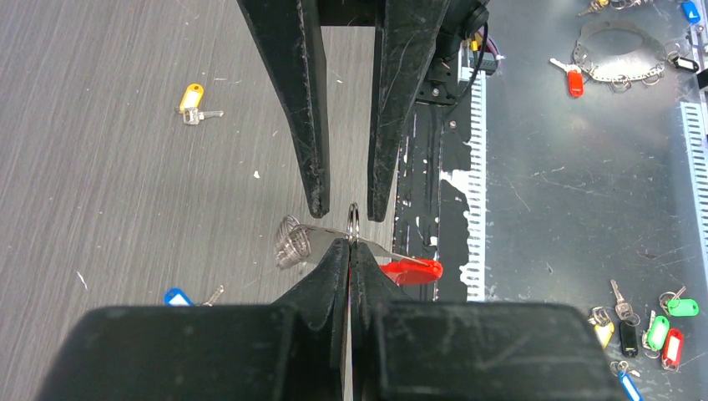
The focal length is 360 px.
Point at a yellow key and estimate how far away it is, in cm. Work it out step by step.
Location: (195, 91)
Opposite edges: (187, 108), (198, 83)
Span in pixels = √((198 - 187)² + (108 - 83)²) = 27 px
Physical span ≈ 3.9 cm
Depth = focal length × physical span / span in pixels = 360 × 3.9 / 27 = 52.0 cm
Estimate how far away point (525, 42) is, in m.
0.59
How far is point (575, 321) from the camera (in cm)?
3.4
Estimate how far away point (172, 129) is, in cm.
48.7
